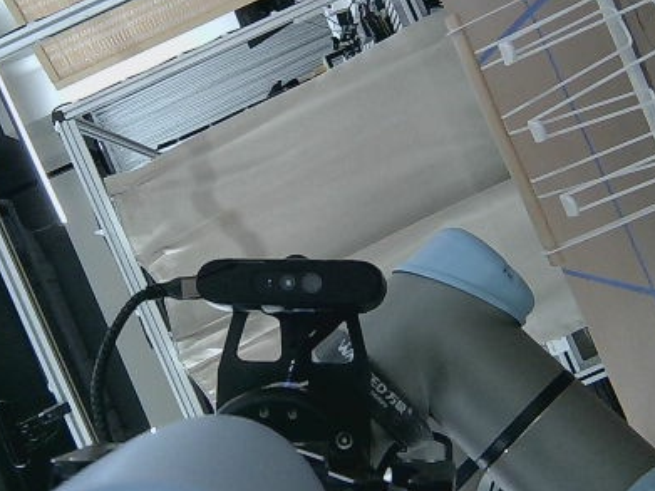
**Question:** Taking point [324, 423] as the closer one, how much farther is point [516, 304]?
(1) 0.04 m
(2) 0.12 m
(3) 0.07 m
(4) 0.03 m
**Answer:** 2

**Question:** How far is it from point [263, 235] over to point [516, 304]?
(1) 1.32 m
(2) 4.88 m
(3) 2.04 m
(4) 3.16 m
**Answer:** 1

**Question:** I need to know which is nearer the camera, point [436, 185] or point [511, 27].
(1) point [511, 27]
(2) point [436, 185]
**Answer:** 1

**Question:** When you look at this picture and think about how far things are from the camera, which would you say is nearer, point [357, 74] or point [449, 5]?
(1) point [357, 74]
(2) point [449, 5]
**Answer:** 2

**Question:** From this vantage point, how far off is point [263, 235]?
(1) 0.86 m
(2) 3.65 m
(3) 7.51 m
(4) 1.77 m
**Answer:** 4

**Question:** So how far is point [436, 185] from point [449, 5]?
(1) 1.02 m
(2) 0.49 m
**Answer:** 2

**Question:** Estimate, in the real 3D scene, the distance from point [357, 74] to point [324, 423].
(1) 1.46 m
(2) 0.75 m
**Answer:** 1

